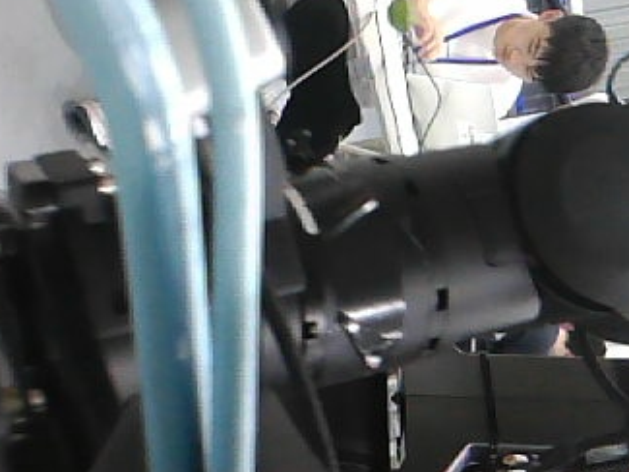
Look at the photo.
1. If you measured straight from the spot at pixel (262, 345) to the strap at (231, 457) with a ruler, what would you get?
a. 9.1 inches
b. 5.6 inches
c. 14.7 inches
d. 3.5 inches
b
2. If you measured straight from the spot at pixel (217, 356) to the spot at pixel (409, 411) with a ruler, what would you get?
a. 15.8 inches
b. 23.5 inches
a
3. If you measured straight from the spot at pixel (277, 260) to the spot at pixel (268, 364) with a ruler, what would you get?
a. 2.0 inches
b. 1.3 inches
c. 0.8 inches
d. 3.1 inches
b
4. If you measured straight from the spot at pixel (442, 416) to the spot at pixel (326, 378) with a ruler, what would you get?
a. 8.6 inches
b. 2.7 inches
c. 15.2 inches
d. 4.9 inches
a
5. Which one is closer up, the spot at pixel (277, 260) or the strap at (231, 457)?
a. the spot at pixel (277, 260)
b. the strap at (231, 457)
b
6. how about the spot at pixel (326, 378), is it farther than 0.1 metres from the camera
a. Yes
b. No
a
